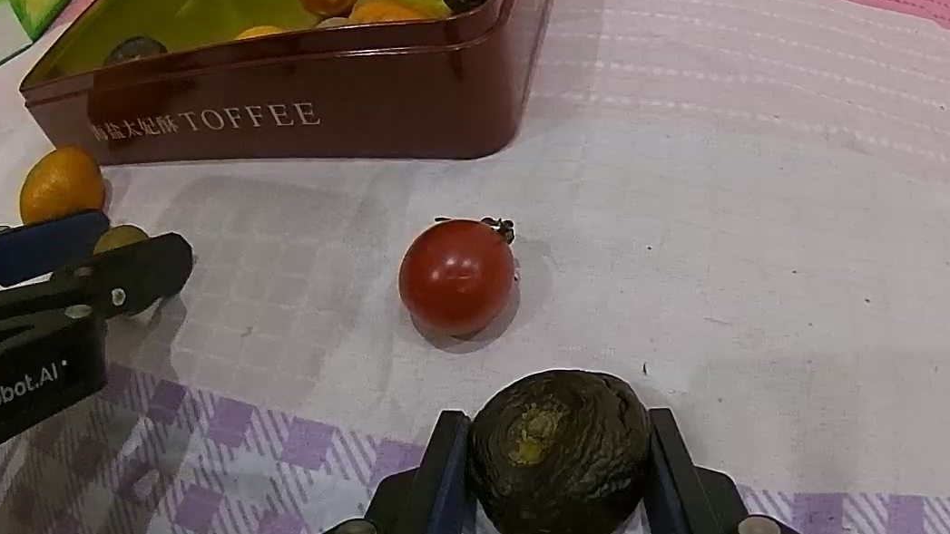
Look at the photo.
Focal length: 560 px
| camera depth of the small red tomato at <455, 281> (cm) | 12 |
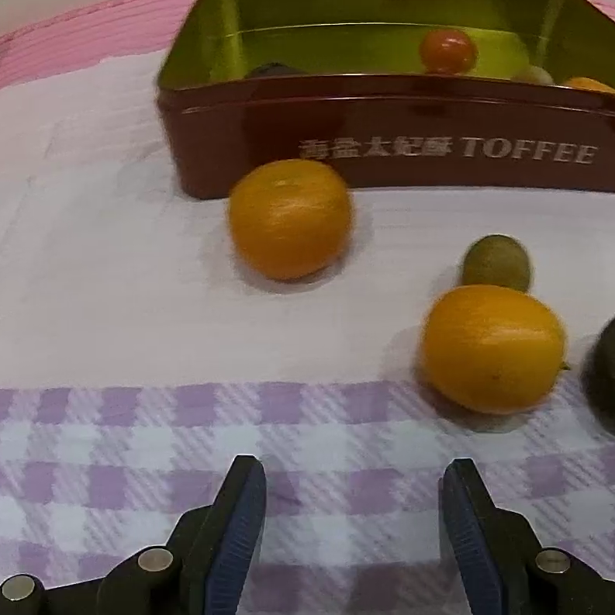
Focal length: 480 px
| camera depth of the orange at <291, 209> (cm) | 14 |
